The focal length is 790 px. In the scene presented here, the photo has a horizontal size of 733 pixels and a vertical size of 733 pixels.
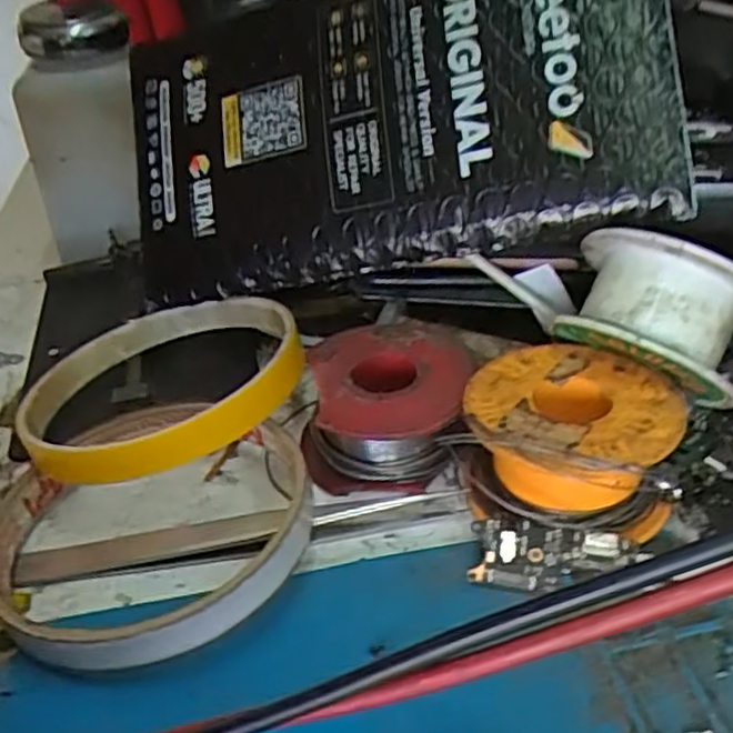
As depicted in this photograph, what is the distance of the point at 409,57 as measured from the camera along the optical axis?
235mm

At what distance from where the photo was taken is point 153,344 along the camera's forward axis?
26.6cm

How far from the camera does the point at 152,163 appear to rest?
268 mm

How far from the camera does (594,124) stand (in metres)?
0.211

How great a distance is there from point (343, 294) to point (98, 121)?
127 mm

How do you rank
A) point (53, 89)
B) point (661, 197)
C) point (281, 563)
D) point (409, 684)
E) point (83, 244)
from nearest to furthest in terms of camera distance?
point (409, 684), point (281, 563), point (661, 197), point (53, 89), point (83, 244)

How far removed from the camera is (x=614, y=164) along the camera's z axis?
211 mm

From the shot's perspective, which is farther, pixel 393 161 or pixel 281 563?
pixel 393 161

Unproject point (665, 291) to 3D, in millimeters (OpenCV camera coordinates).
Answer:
(77, -19, 202)

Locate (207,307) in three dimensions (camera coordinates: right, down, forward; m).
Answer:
(-0.053, -0.020, 0.260)

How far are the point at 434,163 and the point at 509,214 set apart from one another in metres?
0.028

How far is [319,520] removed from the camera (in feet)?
0.671

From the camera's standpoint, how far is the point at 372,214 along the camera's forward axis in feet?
0.773

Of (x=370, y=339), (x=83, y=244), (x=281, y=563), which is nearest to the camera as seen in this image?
(x=281, y=563)

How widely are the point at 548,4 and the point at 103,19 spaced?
0.179 meters

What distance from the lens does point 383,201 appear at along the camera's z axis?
0.234 m

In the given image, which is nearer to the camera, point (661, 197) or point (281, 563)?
point (281, 563)

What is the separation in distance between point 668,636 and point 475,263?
4.62 inches

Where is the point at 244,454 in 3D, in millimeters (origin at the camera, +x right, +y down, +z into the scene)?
(-37, 27, 237)

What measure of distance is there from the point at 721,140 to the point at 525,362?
0.299ft

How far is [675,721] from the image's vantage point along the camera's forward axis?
158 mm

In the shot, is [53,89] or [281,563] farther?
[53,89]

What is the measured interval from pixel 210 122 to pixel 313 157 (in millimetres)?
47
